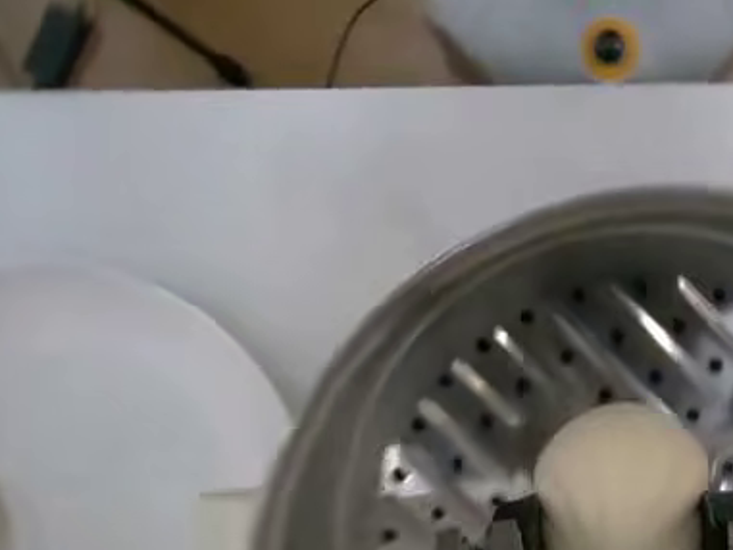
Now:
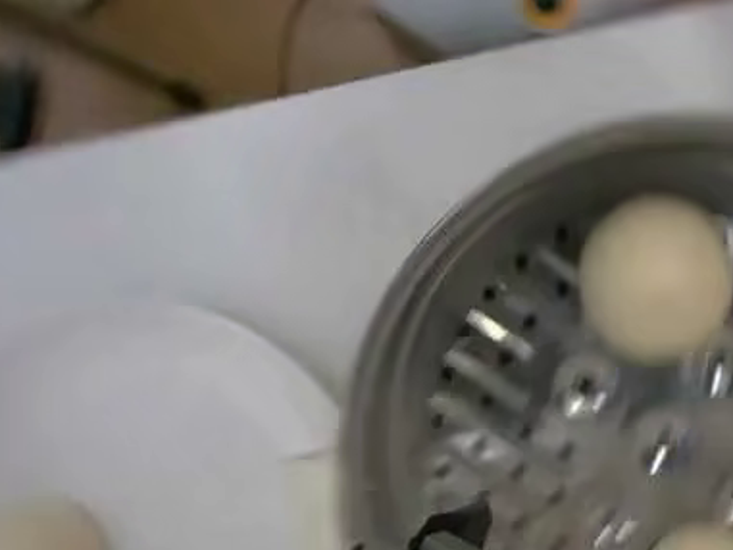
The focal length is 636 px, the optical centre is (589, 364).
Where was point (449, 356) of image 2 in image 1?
[424, 405]
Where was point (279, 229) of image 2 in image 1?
[276, 224]
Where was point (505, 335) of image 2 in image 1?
[491, 395]
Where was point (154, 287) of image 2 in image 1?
[127, 258]
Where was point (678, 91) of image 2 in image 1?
[730, 164]
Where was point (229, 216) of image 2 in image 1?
[226, 199]
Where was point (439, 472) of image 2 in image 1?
[388, 534]
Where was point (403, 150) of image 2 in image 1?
[427, 167]
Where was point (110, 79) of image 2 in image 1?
[160, 40]
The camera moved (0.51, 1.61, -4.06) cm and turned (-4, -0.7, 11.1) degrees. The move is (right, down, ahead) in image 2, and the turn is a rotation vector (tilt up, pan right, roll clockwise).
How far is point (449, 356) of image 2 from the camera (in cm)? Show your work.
In image 1: (424, 405)
Lens distortion: small
With the camera's turn undone = (424, 405) rotated by (4, 0.7, -11.1) degrees = (439, 391)
Shift in y = 391 − 356 = 35 px
Pixels from centre = 391 − 364 = 27 px
Depth = (focal length × move down − pixels from centre × move ahead) / shift = (636 × 1.61 − 27 × (-4.06)) / 35 = (1023.96 − (-109.62)) / 35 = 1133.58 / 35 = 32.4 cm
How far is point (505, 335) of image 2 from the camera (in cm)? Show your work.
In image 1: (491, 395)
Lens distortion: small
With the camera's turn undone = (491, 395) rotated by (4, 0.7, -11.1) degrees = (503, 368)
Shift in y = 368 − 335 = 33 px
Pixels from centre = 368 − 364 = 4 px
Depth = (focal length × move down − pixels from centre × move ahead) / shift = (636 × 1.61 − 4 × (-4.06)) / 33 = (1023.96 − (-16.24)) / 33 = 1040.2 / 33 = 31.5 cm
